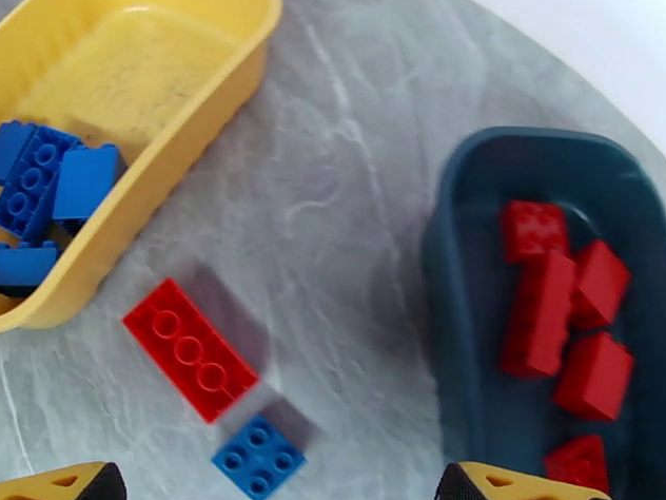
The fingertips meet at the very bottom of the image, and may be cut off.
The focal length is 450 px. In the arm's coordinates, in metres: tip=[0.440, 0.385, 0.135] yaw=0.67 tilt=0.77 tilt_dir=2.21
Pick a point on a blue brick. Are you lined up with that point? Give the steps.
Blue brick: at (259, 459)
Spot straight below the gripper: (277, 447)
Gap right in the image ≈ -0.009 m
Gap up in the image ≈ -0.006 m
Image right, in the arm's axes = (cos(yaw), sin(yaw)) = (cos(0.67), sin(0.67)) = (0.784, 0.621)
Image up, in the arm's axes = (-sin(yaw), cos(yaw)) = (-0.621, 0.784)
Move = gap right · image right + gap up · image up = -0.009 · (0.784, 0.621) + (-0.006) · (-0.621, 0.784) = (-0.003, -0.010) m
Target = tip + move = (0.440, 0.385) + (-0.003, -0.010) = (0.437, 0.375) m
Distance to move = √((-0.003)² + (-0.010)²) = 0.010 m
Lined up (within 0.02 m)? 0.010 < 0.02, so yes
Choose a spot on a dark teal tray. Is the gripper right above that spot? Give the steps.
Dark teal tray: at (502, 419)
Spot straight below the gripper: (277, 447)
Gap right in the image ≈ 0.121 m
Gap up in the image ≈ 0.003 m
Image right, in the arm's axes = (cos(yaw), sin(yaw)) = (cos(0.67), sin(0.67)) = (0.784, 0.621)
Image up, in the arm's axes = (-sin(yaw), cos(yaw)) = (-0.621, 0.784)
Move = gap right · image right + gap up · image up = 0.121 · (0.784, 0.621) + 0.003 · (-0.621, 0.784) = (0.093, 0.077) m
Target = tip + move = (0.440, 0.385) + (0.093, 0.077) = (0.533, 0.462) m
Distance to move = √(0.093² + 0.077²) = 0.121 m
Lined up (within 0.02 m)? 0.121 ≥ 0.02, so no
